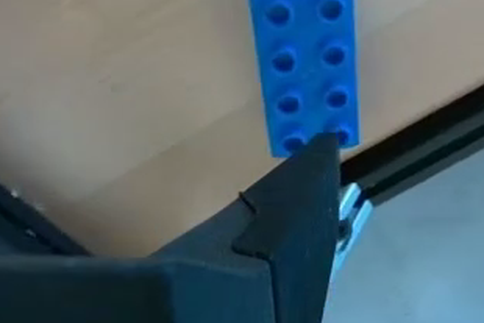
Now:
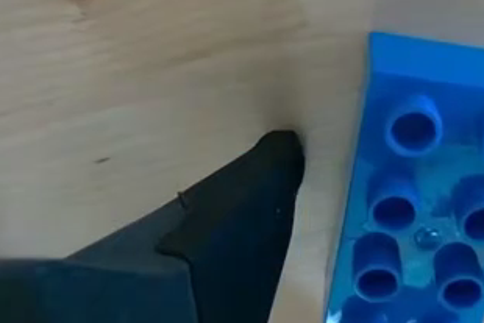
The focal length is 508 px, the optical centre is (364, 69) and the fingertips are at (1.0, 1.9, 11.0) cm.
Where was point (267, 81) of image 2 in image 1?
[199, 13]
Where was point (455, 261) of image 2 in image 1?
[326, 82]
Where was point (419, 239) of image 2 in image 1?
[302, 75]
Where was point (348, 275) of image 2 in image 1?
[272, 104]
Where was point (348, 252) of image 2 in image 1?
[268, 91]
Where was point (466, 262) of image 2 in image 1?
[332, 81]
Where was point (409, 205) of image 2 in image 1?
[290, 57]
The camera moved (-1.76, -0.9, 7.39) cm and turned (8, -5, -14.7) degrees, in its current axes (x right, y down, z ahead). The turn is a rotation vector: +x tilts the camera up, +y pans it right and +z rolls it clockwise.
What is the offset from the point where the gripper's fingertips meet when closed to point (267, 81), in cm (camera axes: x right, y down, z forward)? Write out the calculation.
Same point in image 1: (199, 13)
Lens distortion: small
With the camera's turn undone = (199, 13) rotated by (-8, 5, 14.7) degrees = (258, 51)
Disparity in y = 51 - 81 = -30 px
Pixels from centre = 51 - 69 = -18 px
Depth = (focal length * move down - pixels from centre * move ahead) / disparity = (508 * (-0.9) - (-18) * 7.39) / (-30) = (-457.2 - (-133.02)) / (-30) = -324.18 / (-30) = 10.8 cm
Right of the camera = (x - centre x) * depth / focal length = (267 - 364) * 10.8 / 508 = -2.1 cm
Down from the camera = (y - centre y) * depth / focal length = (81 - 69) * 10.8 / 508 = 0.3 cm
From the fingertips = (right, down, depth) - fingertips = (-2.1, 0.3, 10.8) - (1.0, 1.9, 11.0) = (-3.1, -1.6, -0.2) cm
Would the fingertips close on that exact spot? maybe
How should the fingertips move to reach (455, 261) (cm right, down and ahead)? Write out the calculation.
Same point in image 1: (326, 82)
Lens distortion: small
With the camera's turn undone = (326, 82) rotated by (-8, 5, 14.7) degrees = (359, 148)
Disparity in y = 148 - 261 = -113 px
Pixels from centre = 148 - 69 = 79 px
Depth = (focal length * move down - pixels from centre * move ahead) / disparity = (508 * (-0.9) - 79 * 7.39) / (-113) = (-457.2 - 583.81) / (-113) = -1041.01 / (-113) = 9.2 cm
Right of the camera = (x - centre x) * depth / focal length = (455 - 364) * 9.2 / 508 = 1.6 cm
Down from the camera = (y - centre y) * depth / focal length = (261 - 69) * 9.2 / 508 = 3.5 cm
From the fingertips = (right, down, depth) - fingertips = (1.6, 3.5, 9.2) - (1.0, 1.9, 11.0) = (0.6, 1.6, -1.8) cm
Would the fingertips close on that exact spot? yes
